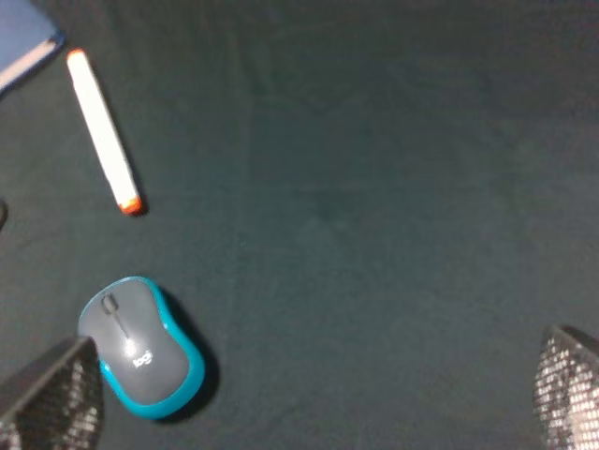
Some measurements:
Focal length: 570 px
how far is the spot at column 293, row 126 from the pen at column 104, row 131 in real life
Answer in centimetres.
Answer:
Straight line: 14.4 centimeters.
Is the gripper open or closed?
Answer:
It is open.
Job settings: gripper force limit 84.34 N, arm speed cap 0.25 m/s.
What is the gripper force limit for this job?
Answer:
84.34 N
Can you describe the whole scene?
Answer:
A dark cloth surface holds a grey and teal computer mouse at the lower left and a white marker with orange-red ends at the upper left. Part of a blue object with a pale edge shows in the top left corner, and a small dark item is cut off at the left edge. Two textured gripper fingers appear in the bottom corners, and most of the middle and right is empty.
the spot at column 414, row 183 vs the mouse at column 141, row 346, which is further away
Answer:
Looks like the spot at column 414, row 183.
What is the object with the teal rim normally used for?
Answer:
It is a computer mouse, used to move a pointer and click on things on a screen.
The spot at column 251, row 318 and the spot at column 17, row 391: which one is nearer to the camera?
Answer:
The spot at column 17, row 391 is closest.
